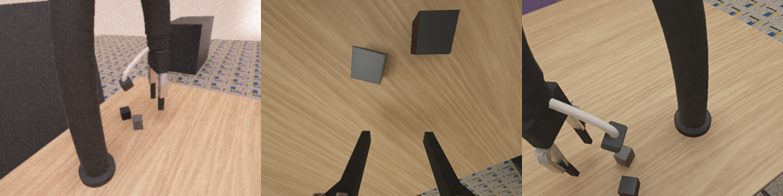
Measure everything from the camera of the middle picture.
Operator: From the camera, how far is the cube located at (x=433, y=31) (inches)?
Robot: 3.5 in.
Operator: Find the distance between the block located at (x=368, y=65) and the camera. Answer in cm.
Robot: About 9.6 cm.
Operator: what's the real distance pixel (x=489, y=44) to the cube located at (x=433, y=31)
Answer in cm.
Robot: It's about 8.9 cm.
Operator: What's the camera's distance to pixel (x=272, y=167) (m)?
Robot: Close to 0.240 m.
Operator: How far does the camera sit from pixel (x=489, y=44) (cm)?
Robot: The camera is 12.0 cm from pixel (x=489, y=44).
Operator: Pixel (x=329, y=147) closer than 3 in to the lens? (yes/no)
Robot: no
